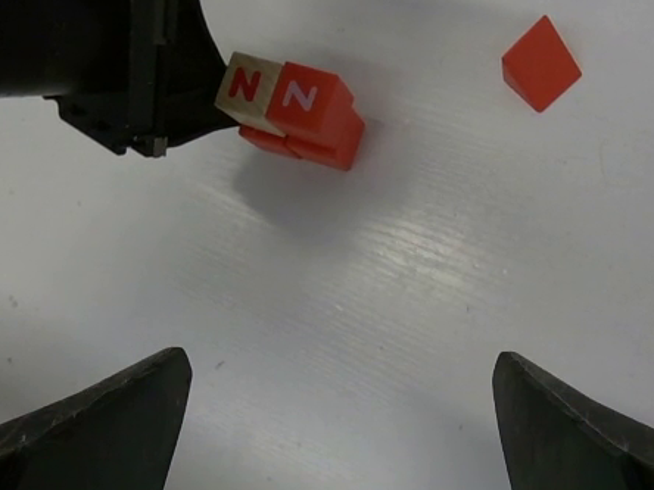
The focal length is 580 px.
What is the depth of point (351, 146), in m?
0.318
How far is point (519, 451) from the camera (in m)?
0.125
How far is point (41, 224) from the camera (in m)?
0.389
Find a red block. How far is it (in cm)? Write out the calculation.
Location: (539, 66)
Opposite edges: (518, 41), (566, 89)
Span in the image = sqrt((566 - 518)^2 + (89 - 41)^2) = 68 px
True span: about 3.6 cm
Depth = focal length * true span / span in the image = 580 * 3.6 / 68 = 30.7 cm
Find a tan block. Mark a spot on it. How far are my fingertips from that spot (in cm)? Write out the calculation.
Where the fingertips would meet: at (338, 364), depth: about 14.9 cm
Tan block: at (251, 77), depth: about 28.4 cm
Forward = object depth - fingertip depth = 28.4 - 14.9 = 13.5 cm
Right of the fingertips: about -4.8 cm
Down from the fingertips: about -12.4 cm
Total distance = sqrt(forward^2 + right^2 + down^2) = sqrt(13.5^2 + (-4.8)^2 + (-12.4)^2) = 18.9 cm
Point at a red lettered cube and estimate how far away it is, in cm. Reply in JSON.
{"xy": [342, 155], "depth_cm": 31.2}
